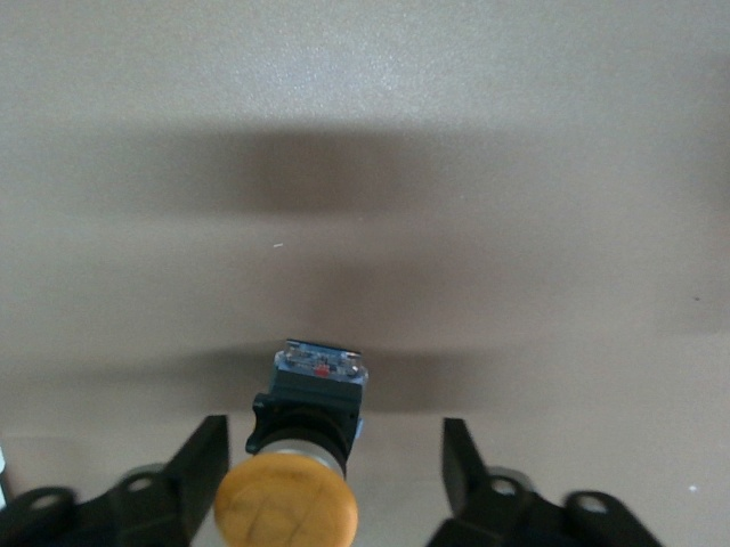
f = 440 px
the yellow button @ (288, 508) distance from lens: 4.5 inches.
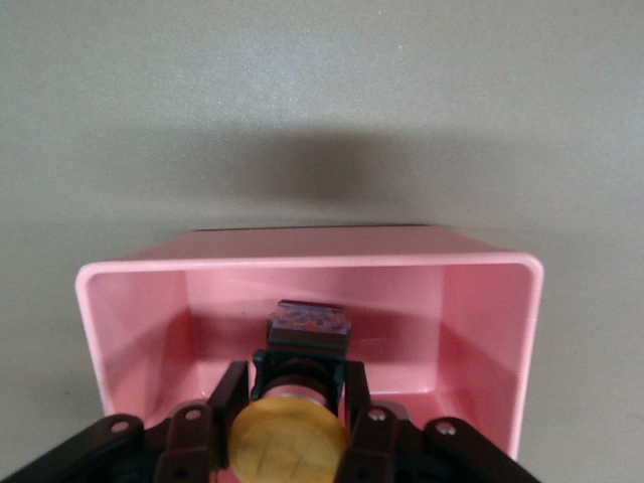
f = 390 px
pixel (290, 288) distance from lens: 7.6 inches.
